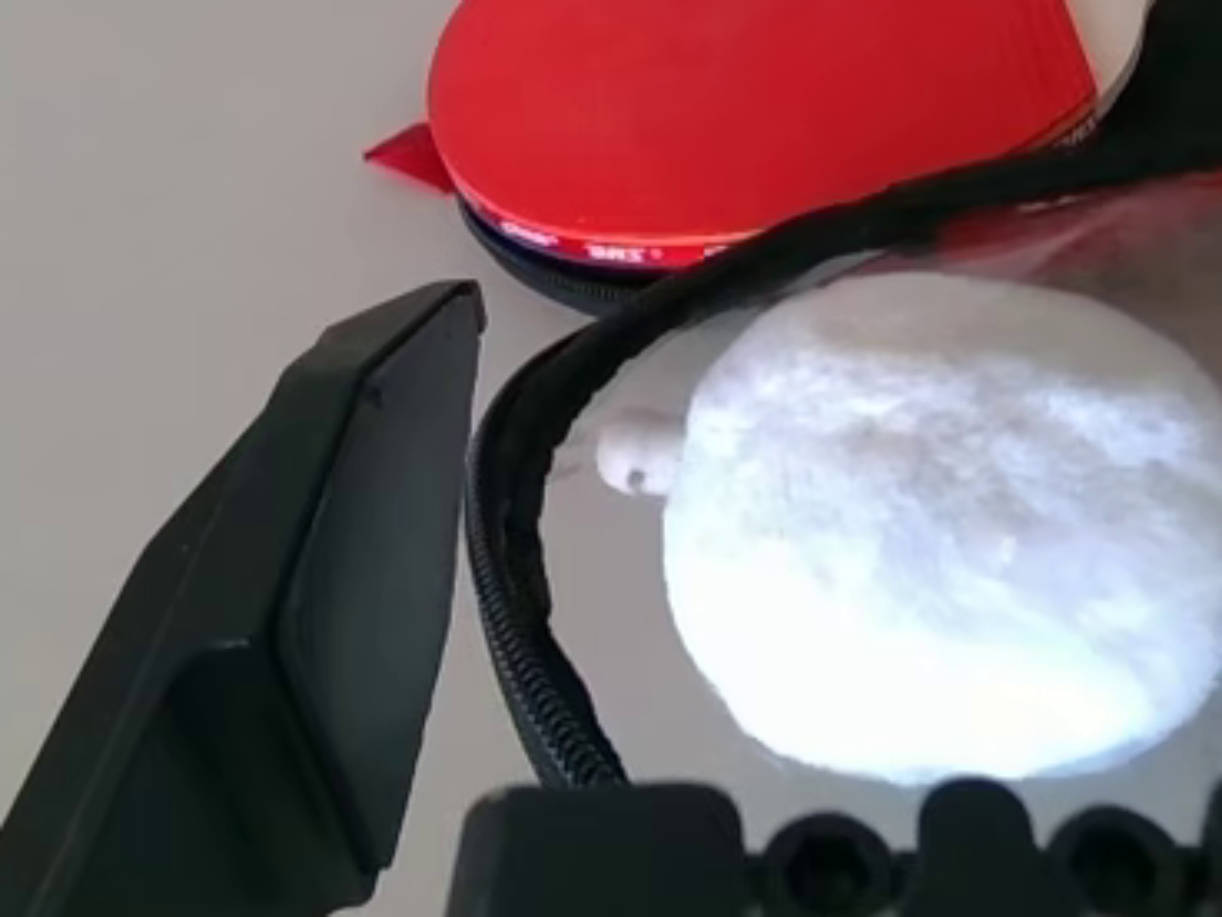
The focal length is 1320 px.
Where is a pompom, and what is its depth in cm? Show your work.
Pixel: (958, 523)
Edge pixels: (888, 273), (1029, 778)
Size in pixels = sqrt((1029 - 888)^2 + (778 - 273)^2) = 524 px
Real size ≈ 7.6 cm
Depth = focal length * real size / size in pixels = 1320 * 7.6 / 524 = 19.1 cm
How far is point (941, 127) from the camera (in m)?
0.270
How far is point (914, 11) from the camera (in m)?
0.296
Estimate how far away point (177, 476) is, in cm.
27.1
